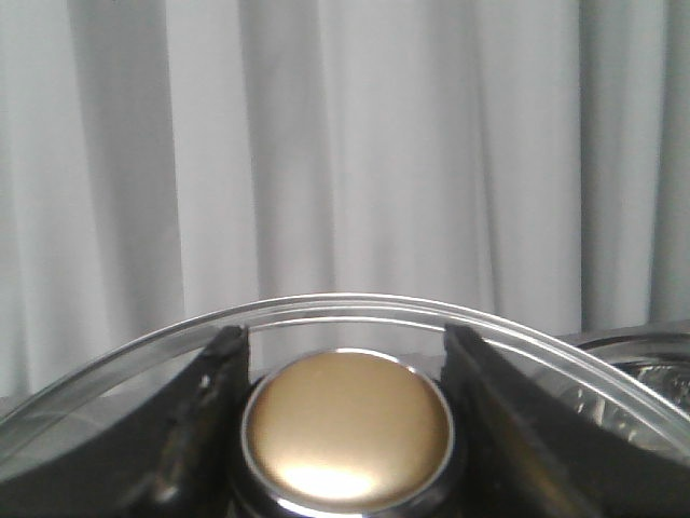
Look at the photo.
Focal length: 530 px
Input: As seen in the photo, which lies farther from the camera: pixel [128, 219] or pixel [173, 469]?
Output: pixel [128, 219]
Input: Can you tell how far pixel [495, 180] is from the camera?
Output: 0.634 metres
Input: Is pixel [266, 466] less than 0.07 metres away from where the picture was taken? (yes/no)
Output: no
Input: From the camera's point of view, is pixel [599, 434] more than 0.035 metres away? (yes/no)
Output: yes
Input: What's the depth to pixel [580, 337]?
Output: 0.667 metres
Input: Find the distance between pixel [123, 139] and pixel [599, 434].
Output: 0.589 metres
